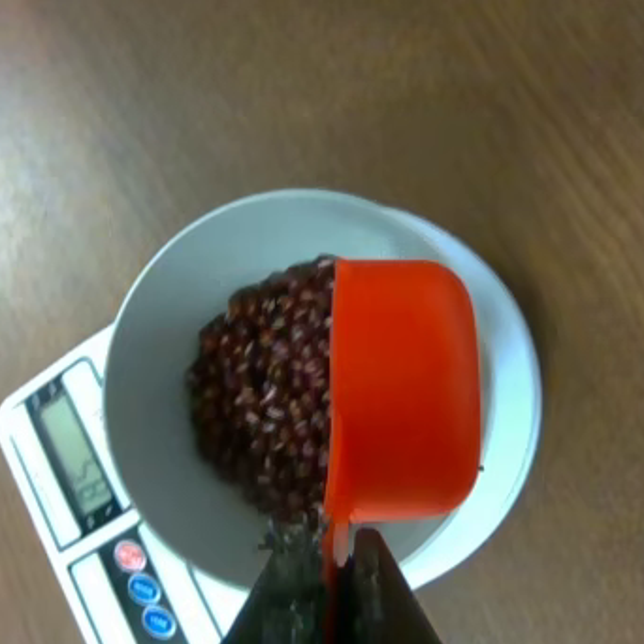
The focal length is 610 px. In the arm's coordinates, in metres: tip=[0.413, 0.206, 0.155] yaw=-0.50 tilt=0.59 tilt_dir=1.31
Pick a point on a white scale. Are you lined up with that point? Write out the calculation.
White scale: pixel (153, 609)
Where the gripper would land: (406, 473)
Offset right in the picture ≈ -0.103 m
Offset up in the picture ≈ -0.056 m
Picture right, in the arm's axes = (cos(yaw), sin(yaw)) = (cos(-0.50), sin(-0.50)) = (0.878, -0.479)
Picture up, in the arm's axes = (-sin(yaw), cos(yaw)) = (0.479, 0.878)
Move = offset right × picture right + offset up × picture up = -0.103 × (0.878, -0.479) + (-0.056) × (0.479, 0.878) = (-0.117, 0.000) m
Goal = tip + move = (0.413, 0.206) + (-0.117, 0.000) = (0.296, 0.206) m
Distance to move = √((-0.117)² + 0.000²) = 0.117 m
Lined up (within 0.02 m)? 0.117 ≥ 0.02, so no
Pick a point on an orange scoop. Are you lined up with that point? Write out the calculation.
Orange scoop: pixel (396, 469)
Where the gripper would land: (406, 473)
Offset right in the picture ≈ 0.008 m
Offset up in the picture ≈ 0.012 m
Picture right, in the arm's axes = (cos(yaw), sin(yaw)) = (cos(-0.50), sin(-0.50)) = (0.878, -0.479)
Picture up, in the arm's axes = (-sin(yaw), cos(yaw)) = (0.479, 0.878)
Move = offset right × picture right + offset up × picture up = 0.008 × (0.878, -0.479) + 0.012 × (0.479, 0.878) = (0.013, 0.007) m
Goal = tip + move = (0.413, 0.206) + (0.013, 0.007) = (0.426, 0.213) m
Distance to move = √(0.013² + 0.007²) = 0.015 m
Lined up (within 0.02 m)? 0.015 < 0.02, so yes
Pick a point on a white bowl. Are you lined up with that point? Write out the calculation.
White bowl: pixel (270, 230)
Where the gripper would land: (406, 473)
Offset right in the picture ≈ -0.040 m
Offset up in the picture ≈ 0.084 m
Picture right, in the arm's axes = (cos(yaw), sin(yaw)) = (cos(-0.50), sin(-0.50)) = (0.878, -0.479)
Picture up, in the arm's axes = (-sin(yaw), cos(yaw)) = (0.479, 0.878)
Move = offset right × picture right + offset up × picture up = -0.040 × (0.878, -0.479) + 0.084 × (0.479, 0.878) = (0.005, 0.093) m
Goal = tip + move = (0.413, 0.206) + (0.005, 0.093) = (0.418, 0.299) m
Distance to move = √(0.005² + 0.093²) = 0.093 m
Lined up (within 0.02 m)? 0.093 ≥ 0.02, so no
